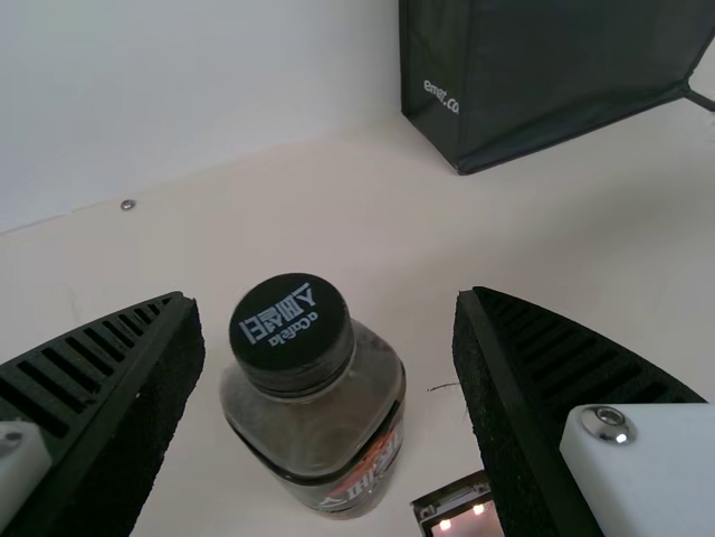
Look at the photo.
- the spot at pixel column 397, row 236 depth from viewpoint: 38.2 cm
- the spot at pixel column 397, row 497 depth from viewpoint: 25.2 cm
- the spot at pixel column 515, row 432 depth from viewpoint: 7.5 cm
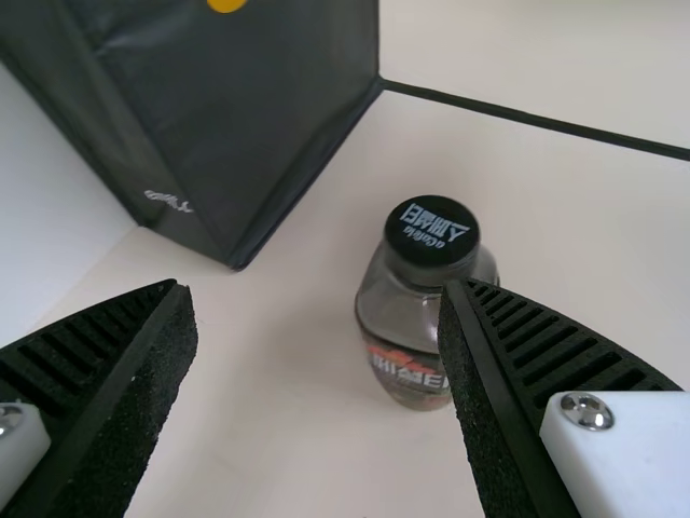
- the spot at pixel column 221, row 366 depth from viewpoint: 32.1 cm
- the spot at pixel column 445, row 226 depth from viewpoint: 17.2 cm
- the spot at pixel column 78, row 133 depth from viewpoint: 30.9 cm
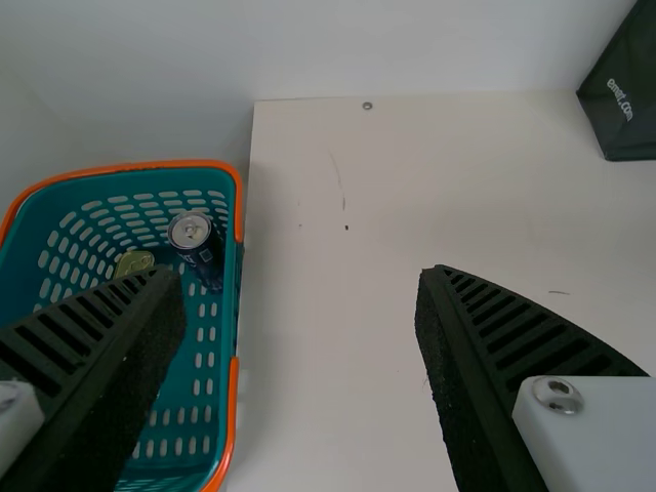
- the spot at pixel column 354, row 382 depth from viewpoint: 41.8 cm
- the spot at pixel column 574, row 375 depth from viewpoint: 7.6 cm
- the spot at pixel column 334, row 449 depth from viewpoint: 39.0 cm
